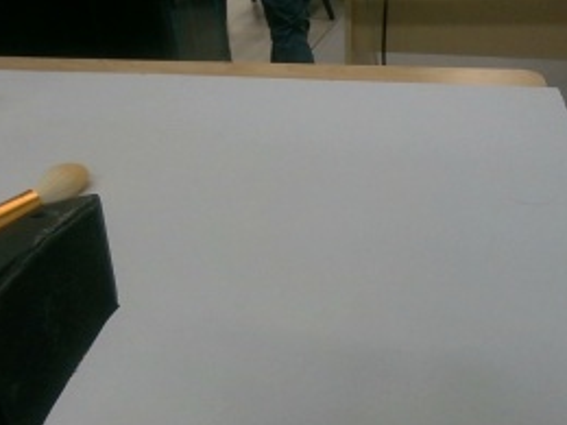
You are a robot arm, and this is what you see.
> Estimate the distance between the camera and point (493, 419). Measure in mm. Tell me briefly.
Estimated at 164 millimeters.
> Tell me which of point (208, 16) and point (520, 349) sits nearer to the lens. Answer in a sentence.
It looks like point (520, 349) is nearer.
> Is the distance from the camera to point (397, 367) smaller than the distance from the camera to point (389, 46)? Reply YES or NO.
YES
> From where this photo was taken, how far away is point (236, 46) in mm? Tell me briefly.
About 2835 millimeters from the camera.
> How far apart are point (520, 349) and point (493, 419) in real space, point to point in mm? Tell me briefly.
About 35 millimeters, straight-line.
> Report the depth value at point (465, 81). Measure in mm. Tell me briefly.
Around 474 millimeters.
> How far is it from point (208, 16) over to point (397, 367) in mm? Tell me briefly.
Straight line: 2050 millimeters.
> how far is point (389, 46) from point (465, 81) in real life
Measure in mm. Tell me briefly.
1198 millimeters or so.
